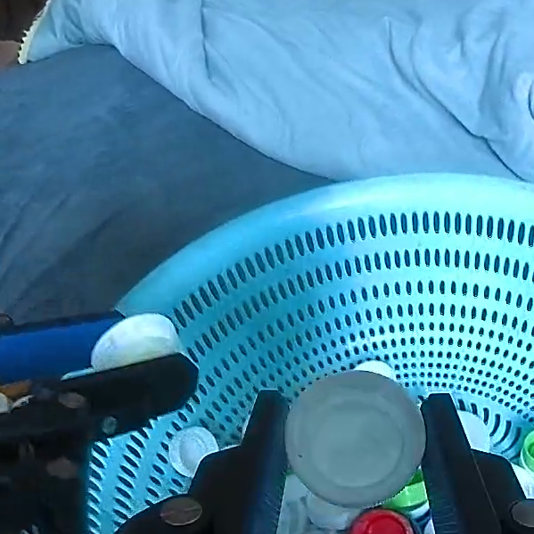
Query: If the white cap seen at x=354, y=428 were picked up and set down at the basket seen at x=517, y=299, which way would it have moved across the image: left or right?
Result: Right.
Query: Considering the gripper fingers open to 0.07m, is the white cap seen at x=354, y=428 narrow enough to fit between them? Reply YES or NO.
Result: YES.
Query: On the screen, to get to the basket seen at x=517, y=299, which vertical direction does the white cap seen at x=354, y=428 need to take?
Result: Up.
